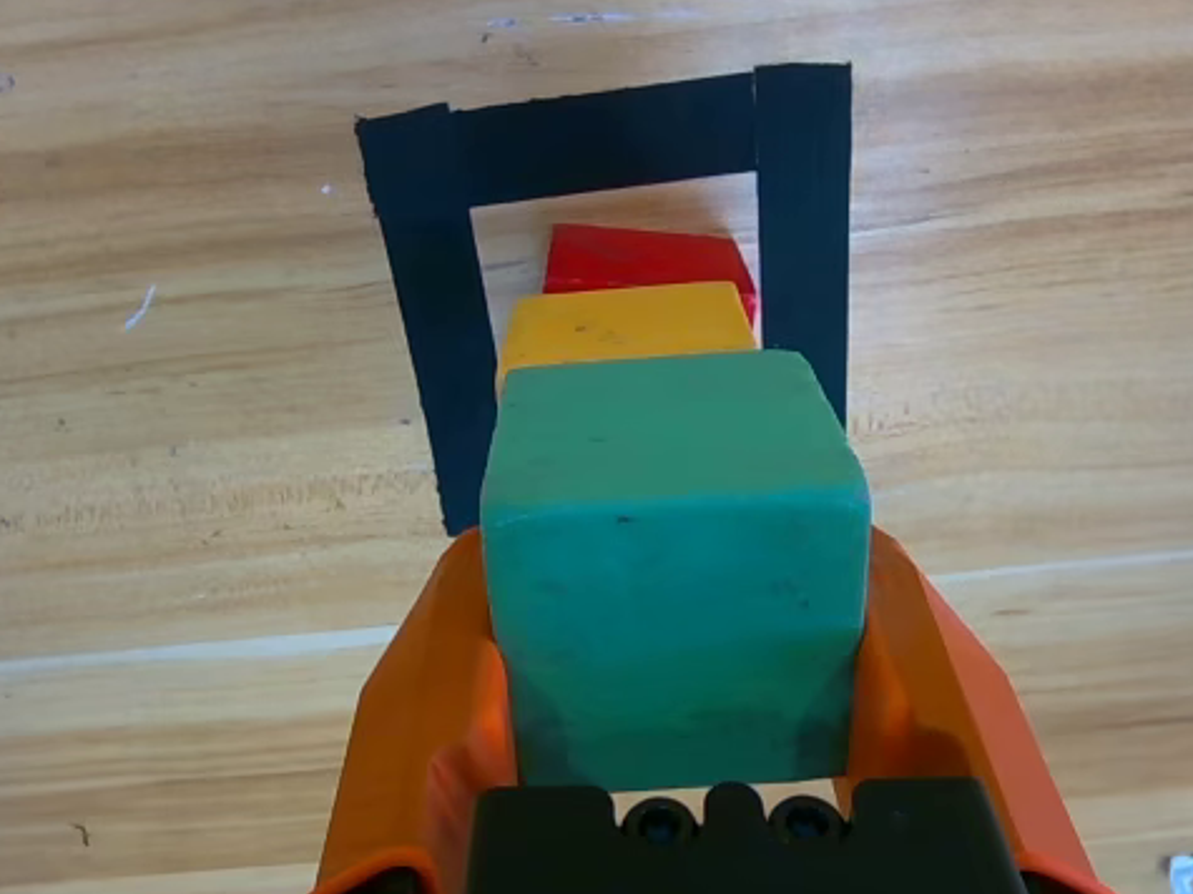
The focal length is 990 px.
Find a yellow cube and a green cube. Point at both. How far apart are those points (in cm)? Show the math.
Yellow cube: pixel (644, 320), depth ≈ 15.9 cm
Green cube: pixel (676, 500), depth ≈ 10.5 cm
Offset in the image plane ≈ 2.9 cm
Depth offset = 15.9 - 10.5 = 5.4 cm
Total distance = sqrt(offset in the image plane^2 + depth offset^2) = sqrt(2.9^2 + 5.4^2) = 6.1 cm
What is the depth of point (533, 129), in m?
0.20
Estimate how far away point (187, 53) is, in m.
0.20
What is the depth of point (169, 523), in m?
0.25
